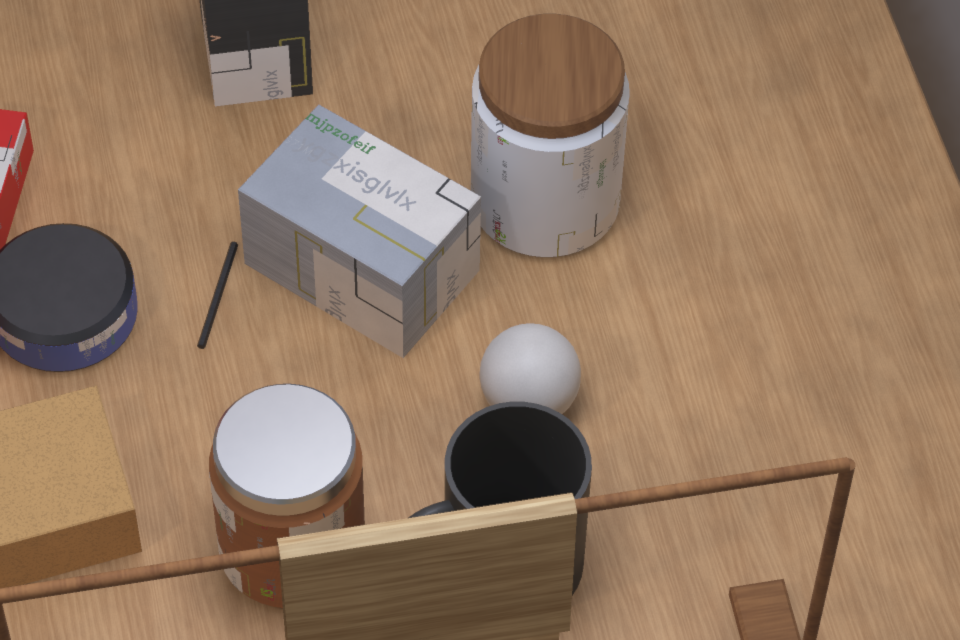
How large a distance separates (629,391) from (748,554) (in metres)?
0.12

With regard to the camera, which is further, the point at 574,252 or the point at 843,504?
the point at 574,252

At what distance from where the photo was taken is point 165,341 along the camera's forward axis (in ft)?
5.49

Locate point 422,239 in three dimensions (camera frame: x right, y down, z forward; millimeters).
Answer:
(-32, -45, 1628)

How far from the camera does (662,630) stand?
5.158 ft

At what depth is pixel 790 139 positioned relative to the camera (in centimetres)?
176.4

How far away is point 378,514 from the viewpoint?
161.1cm

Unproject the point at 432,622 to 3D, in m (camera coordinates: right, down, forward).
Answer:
(-0.022, 0.141, 1.362)

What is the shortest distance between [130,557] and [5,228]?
9.11 inches

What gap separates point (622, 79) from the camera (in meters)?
1.63

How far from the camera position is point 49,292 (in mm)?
1650

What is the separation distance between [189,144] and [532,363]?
0.28 meters

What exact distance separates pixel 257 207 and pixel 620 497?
40.9 cm

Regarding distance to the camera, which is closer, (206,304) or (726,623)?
(726,623)

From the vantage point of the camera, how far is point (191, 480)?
1.62 meters

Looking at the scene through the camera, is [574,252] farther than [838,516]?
Yes

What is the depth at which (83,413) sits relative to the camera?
1591mm
